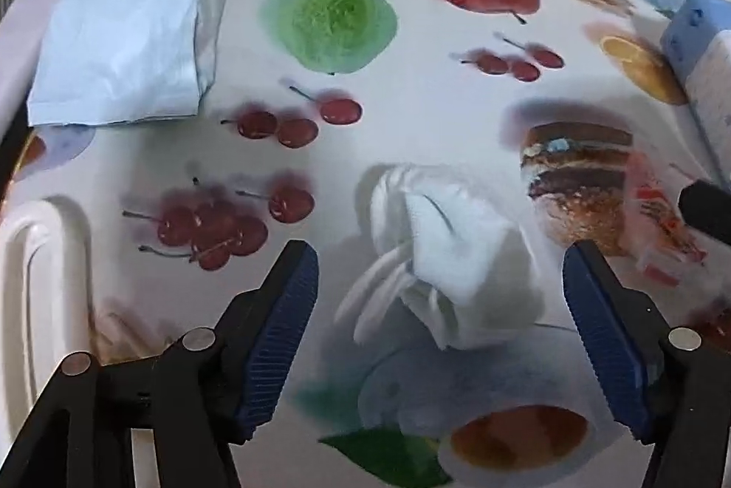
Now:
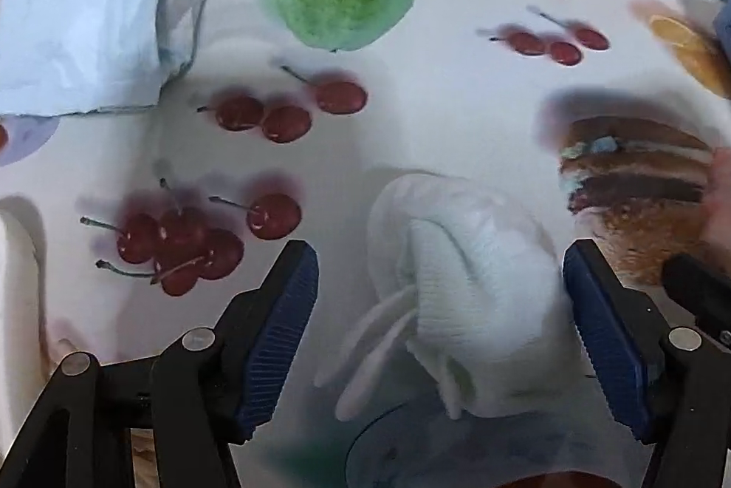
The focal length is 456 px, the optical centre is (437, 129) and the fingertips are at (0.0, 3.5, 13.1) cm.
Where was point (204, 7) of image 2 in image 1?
[218, 35]
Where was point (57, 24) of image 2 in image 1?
[104, 48]
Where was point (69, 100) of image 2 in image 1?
[116, 111]
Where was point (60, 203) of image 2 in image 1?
[102, 200]
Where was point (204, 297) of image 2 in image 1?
[236, 270]
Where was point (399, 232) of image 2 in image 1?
[393, 209]
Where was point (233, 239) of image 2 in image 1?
[259, 224]
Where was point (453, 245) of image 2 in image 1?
[437, 210]
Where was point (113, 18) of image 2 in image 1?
[155, 44]
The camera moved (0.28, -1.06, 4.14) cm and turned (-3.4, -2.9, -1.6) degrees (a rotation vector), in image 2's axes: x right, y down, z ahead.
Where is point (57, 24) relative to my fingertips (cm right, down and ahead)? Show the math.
In image 1: (104, 48)
Lens distortion: too large to triangulate
Estimated depth: about 11.9 cm
Right of the camera: about -13.8 cm
Down from the camera: about -3.8 cm
From the fingertips = (right, down, depth) - fingertips = (-13.8, -3.8, 11.9) - (0.0, 3.5, 13.1) = (-13.8, -7.3, -1.2) cm
If I closed now, would that point be between the fingertips? no
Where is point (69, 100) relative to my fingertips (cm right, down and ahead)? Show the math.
In image 1: (116, 111)
Lens distortion: too large to triangulate
Estimated depth: about 12.5 cm
Right of the camera: about -13.3 cm
Down from the camera: about -1.1 cm
From the fingertips = (right, down, depth) - fingertips = (-13.3, -1.1, 12.5) - (0.0, 3.5, 13.1) = (-13.3, -4.6, -0.6) cm
If I closed now, would that point be between the fingertips? no
